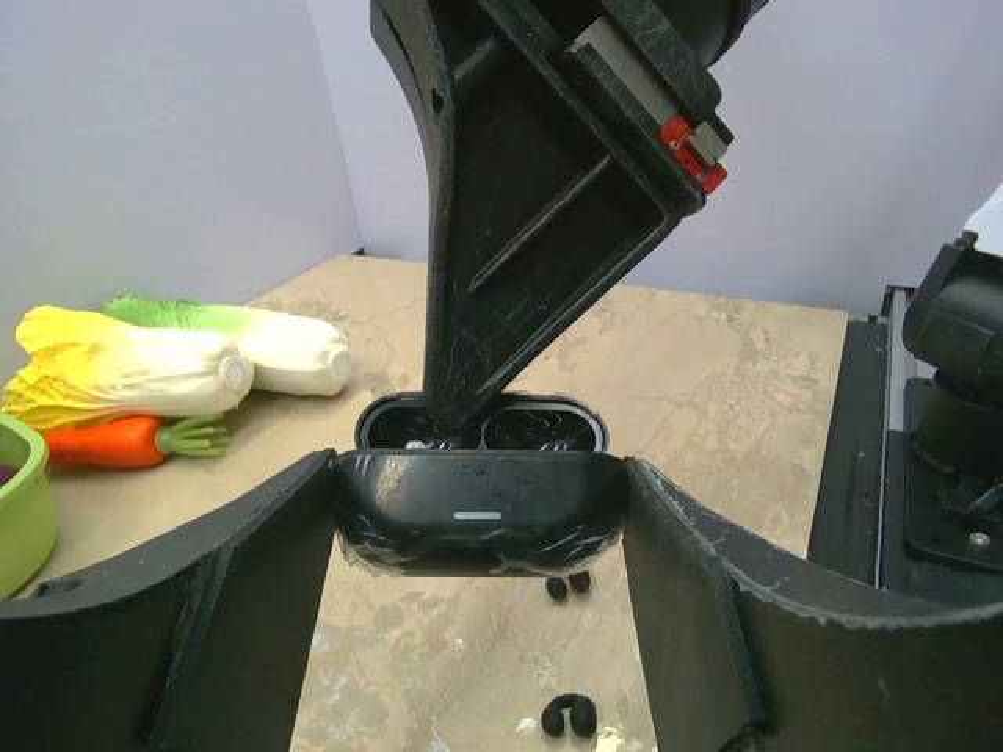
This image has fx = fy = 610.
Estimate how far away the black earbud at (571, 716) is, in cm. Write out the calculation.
True size: about 2.7 cm
Endpoints: (541, 716), (596, 716)
Size in pixels = 596 - 541 = 55 px
Distance = focal length * true size / size in pixels = 610 * 2.7 / 55 = 29.9 cm
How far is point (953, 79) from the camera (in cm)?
53.3
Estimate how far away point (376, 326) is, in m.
0.703
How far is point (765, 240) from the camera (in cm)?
67.8
